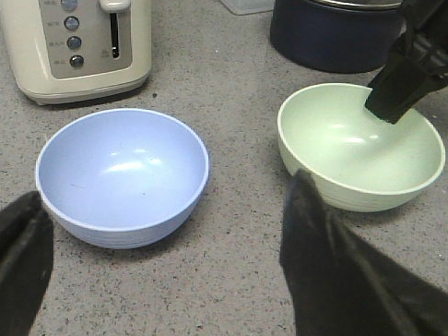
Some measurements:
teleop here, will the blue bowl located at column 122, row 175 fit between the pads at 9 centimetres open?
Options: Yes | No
No

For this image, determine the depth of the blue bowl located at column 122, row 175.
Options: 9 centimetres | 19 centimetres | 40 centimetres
40 centimetres

